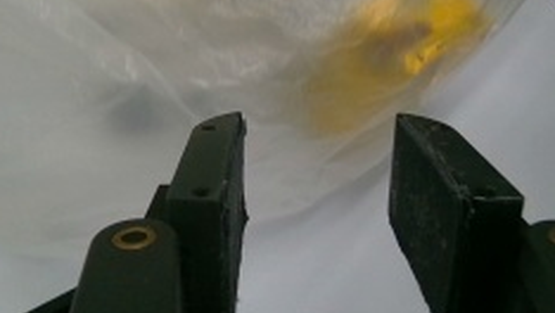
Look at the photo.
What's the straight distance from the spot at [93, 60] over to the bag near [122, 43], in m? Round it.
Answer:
0.02 m
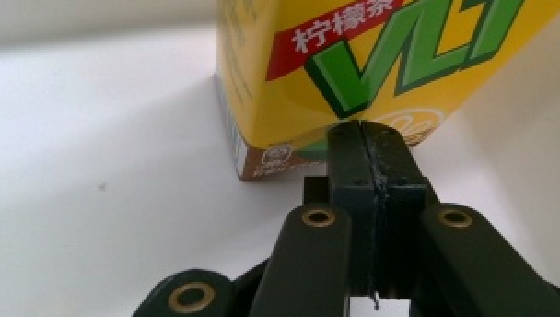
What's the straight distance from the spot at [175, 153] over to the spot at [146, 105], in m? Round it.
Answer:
0.02 m
